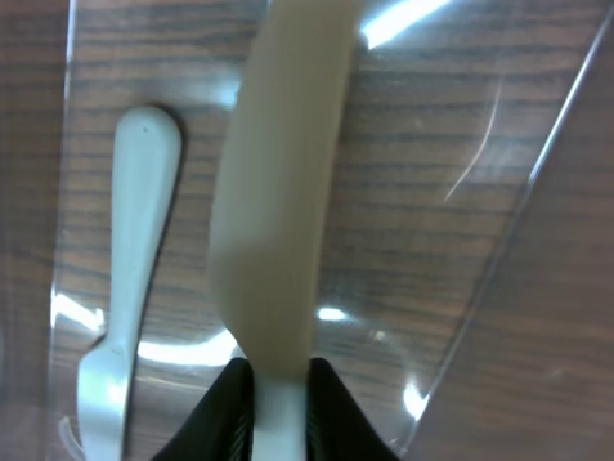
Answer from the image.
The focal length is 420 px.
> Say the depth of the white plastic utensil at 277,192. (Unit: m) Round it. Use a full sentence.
From where the picture was taken, the white plastic utensil at 277,192 is about 0.13 meters away.
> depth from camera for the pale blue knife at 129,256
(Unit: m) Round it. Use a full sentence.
Relative to the camera, the pale blue knife at 129,256 sits at a depth of 0.15 meters.
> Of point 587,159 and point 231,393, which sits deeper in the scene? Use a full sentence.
Of point 587,159 and point 231,393, the more distant from the viewpoint is point 587,159.
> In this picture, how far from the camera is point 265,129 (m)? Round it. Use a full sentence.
The estimated depth of point 265,129 from the camera is 0.13 meters.
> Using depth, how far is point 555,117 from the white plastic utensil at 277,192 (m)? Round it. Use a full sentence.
The white plastic utensil at 277,192 lies at a distance from point 555,117 of about 0.09 meters.
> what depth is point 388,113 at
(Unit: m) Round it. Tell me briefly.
The camera sees point 388,113 at a depth of 0.14 meters.
